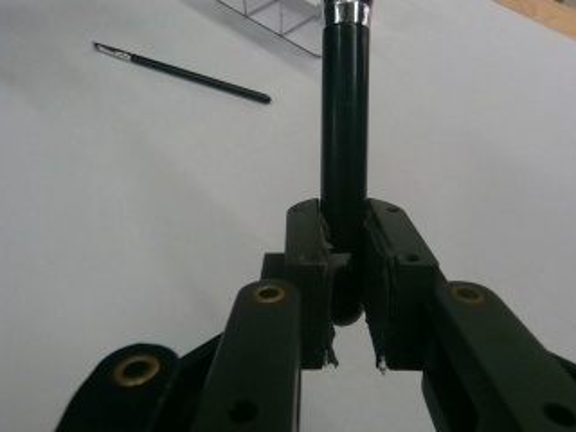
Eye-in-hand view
Checking the brush at (344,116) against pixel (62,27), the one with less depth is the brush at (344,116).
The Euclidean distance from pixel (18,65) to the brush at (344,116) measures 30.4 cm.
How much farther pixel (18,65) is than pixel (499,170) from the camera: 4.6 cm.
